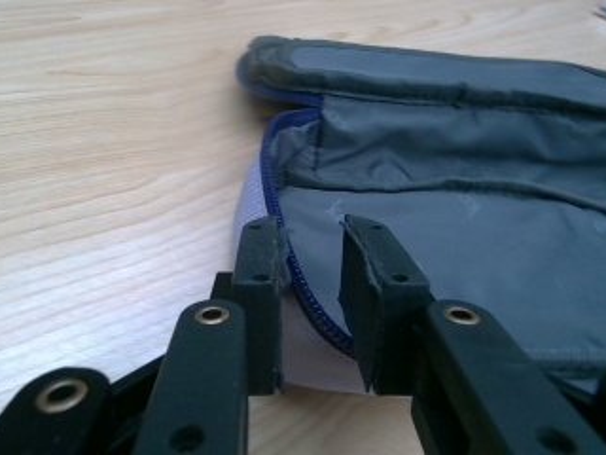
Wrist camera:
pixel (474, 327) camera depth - 69 mm.
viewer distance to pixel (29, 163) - 176 mm.
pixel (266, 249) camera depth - 88 mm.
